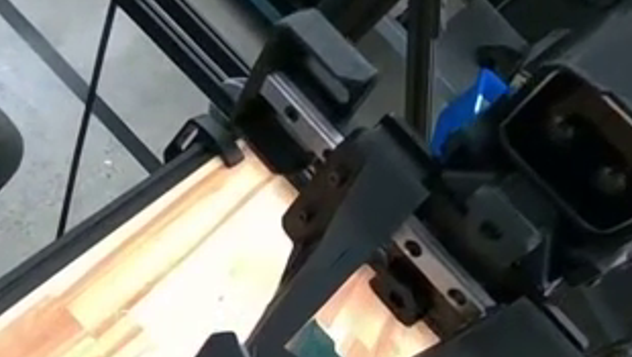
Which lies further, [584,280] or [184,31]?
[184,31]

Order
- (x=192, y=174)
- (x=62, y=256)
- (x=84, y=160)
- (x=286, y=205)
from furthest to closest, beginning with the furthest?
1. (x=84, y=160)
2. (x=286, y=205)
3. (x=192, y=174)
4. (x=62, y=256)

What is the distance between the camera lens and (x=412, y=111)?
0.61 meters

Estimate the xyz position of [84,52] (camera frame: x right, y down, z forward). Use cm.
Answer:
(-68.5, -37.8, 190.4)

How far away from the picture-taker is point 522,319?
190 mm

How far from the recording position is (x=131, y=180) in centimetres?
170.4

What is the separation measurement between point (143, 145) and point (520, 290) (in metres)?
1.68

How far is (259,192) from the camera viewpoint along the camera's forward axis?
2.099ft

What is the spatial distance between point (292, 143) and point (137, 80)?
1.84 meters

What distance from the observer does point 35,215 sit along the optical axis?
144.6cm

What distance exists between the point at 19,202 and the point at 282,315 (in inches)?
56.29

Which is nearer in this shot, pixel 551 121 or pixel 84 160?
pixel 551 121

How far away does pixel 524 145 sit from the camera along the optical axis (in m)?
0.21

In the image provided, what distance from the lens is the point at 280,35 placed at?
0.22 metres

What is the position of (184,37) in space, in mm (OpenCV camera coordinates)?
(-140, -147, 694)

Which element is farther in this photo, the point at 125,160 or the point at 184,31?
the point at 125,160

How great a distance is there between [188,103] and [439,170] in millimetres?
1909

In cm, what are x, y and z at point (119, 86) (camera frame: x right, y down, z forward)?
(-58.2, -27.3, 190.7)

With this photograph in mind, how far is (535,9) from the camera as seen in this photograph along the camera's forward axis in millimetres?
3393

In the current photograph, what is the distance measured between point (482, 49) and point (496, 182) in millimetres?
3024

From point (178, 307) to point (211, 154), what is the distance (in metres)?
0.19

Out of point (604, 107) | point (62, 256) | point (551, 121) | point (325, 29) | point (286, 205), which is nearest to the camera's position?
point (604, 107)

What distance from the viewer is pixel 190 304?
49.6cm
